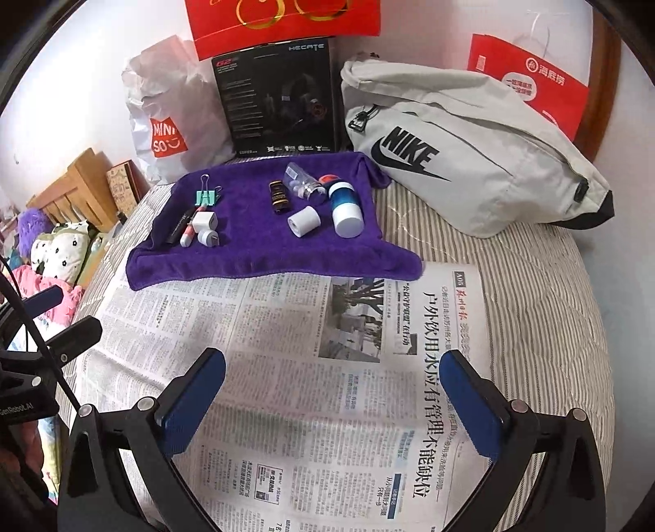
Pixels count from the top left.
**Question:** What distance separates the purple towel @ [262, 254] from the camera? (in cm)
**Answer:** Roughly 26.3 centimeters from the viewpoint.

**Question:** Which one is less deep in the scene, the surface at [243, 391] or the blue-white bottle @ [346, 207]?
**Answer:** The surface at [243, 391] sits closer.

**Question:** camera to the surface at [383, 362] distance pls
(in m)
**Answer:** 0.224 meters.

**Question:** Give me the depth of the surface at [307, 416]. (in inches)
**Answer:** The camera is 7.3 inches from the surface at [307, 416].

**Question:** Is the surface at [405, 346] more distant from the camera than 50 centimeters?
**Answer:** No

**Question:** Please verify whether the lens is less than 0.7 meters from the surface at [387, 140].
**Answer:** Yes

